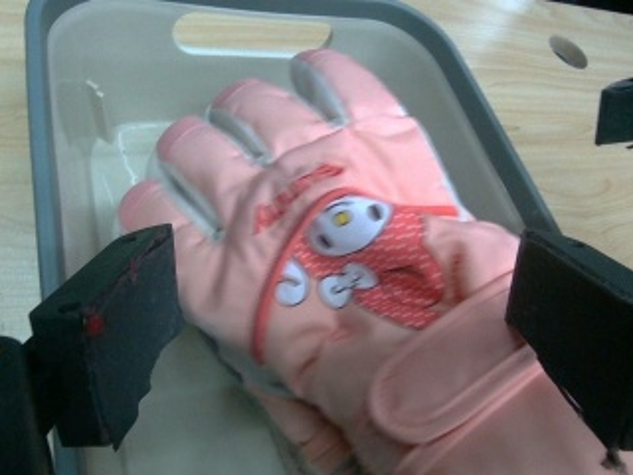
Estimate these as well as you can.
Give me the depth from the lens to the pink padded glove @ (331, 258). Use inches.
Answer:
Approx. 4.3 inches
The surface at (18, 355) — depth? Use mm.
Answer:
Approx. 60 millimeters
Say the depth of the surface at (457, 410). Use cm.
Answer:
Approx. 9.6 centimeters
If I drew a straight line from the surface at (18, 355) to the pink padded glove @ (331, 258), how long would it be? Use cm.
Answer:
Approx. 6.9 centimeters
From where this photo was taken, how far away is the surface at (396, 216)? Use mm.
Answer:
Approx. 109 millimeters
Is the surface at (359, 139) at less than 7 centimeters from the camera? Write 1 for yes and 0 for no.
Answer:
0
